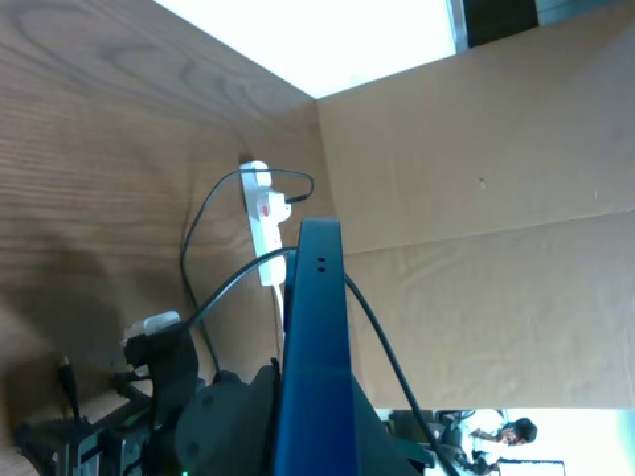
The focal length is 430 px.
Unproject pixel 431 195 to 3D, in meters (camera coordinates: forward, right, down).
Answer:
(1.006, 0.266, -0.100)

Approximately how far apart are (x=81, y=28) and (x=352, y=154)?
71.2cm

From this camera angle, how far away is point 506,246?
950mm

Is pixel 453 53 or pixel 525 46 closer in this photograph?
pixel 525 46

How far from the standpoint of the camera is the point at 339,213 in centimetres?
110.0

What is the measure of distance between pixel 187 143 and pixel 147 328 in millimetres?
340

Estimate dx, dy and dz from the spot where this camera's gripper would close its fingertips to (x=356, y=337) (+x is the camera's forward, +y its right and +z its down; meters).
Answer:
(0.968, 0.098, 0.213)

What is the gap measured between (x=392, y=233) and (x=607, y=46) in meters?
0.569

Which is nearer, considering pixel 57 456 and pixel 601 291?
pixel 57 456

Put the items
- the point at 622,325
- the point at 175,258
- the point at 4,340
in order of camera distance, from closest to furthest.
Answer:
the point at 4,340 < the point at 175,258 < the point at 622,325

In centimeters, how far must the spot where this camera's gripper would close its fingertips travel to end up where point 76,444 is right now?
26.0

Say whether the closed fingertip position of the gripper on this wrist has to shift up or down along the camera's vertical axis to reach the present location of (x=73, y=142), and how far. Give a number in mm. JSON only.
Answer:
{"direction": "up", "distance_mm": 129}

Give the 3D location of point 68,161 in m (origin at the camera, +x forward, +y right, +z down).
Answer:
(0.408, -0.241, -0.073)

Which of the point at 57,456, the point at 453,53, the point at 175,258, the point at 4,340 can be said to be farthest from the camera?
the point at 453,53

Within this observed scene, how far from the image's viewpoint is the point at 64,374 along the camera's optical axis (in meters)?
0.366

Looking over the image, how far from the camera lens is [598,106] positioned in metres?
0.856

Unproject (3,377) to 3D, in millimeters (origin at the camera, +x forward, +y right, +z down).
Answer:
(324, -244, 108)

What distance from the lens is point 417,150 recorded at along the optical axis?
101.0 centimetres

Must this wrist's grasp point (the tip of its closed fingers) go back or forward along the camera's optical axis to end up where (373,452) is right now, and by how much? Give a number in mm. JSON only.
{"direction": "back", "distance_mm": 21}

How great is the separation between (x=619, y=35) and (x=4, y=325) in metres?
1.075

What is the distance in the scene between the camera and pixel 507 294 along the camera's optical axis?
95.7 cm

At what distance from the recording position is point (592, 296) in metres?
0.892

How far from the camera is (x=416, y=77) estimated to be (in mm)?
998

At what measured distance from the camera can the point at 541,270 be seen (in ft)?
3.034

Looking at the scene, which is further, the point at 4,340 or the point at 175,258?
the point at 175,258

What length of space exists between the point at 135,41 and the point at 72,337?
36.1 centimetres

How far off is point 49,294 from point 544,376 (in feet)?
3.151
